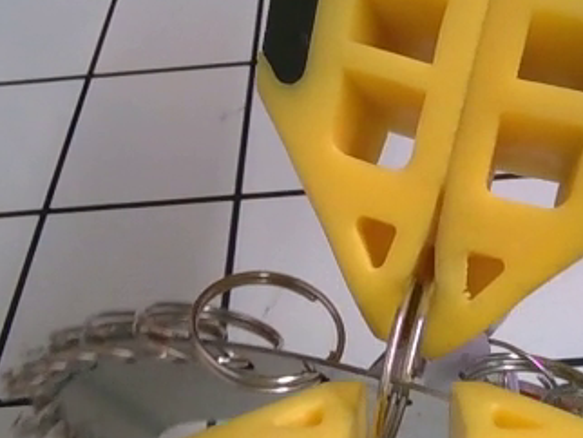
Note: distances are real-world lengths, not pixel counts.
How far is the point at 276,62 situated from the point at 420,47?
0.069ft

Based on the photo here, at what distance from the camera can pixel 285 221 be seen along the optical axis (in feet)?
1.170

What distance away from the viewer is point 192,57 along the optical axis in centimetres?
44.1

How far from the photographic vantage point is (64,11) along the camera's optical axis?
1.606 feet

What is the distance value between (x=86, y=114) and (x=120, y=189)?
0.211 ft

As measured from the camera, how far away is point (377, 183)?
88 millimetres

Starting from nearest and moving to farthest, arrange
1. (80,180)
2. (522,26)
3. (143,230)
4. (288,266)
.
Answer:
(522,26) → (288,266) → (143,230) → (80,180)

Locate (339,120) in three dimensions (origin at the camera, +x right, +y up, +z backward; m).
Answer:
(0.006, 0.012, -0.090)

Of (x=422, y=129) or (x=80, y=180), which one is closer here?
(x=422, y=129)

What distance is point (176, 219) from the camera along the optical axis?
37.0 cm

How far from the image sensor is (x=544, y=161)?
0.301 ft

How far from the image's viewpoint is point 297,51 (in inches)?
3.44

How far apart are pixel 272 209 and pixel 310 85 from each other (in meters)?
0.275

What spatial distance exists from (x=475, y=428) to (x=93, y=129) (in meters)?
0.372

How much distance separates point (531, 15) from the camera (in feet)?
0.252

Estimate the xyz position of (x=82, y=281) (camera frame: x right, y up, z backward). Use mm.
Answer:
(-97, -28, -359)

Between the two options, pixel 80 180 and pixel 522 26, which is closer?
pixel 522 26

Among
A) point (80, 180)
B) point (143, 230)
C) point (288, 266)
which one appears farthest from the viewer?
point (80, 180)

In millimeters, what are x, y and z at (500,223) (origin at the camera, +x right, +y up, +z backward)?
(25, -1, -84)

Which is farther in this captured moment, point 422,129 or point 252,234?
point 252,234

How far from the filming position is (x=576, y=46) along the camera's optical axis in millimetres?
80

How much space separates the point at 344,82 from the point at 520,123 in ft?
0.072
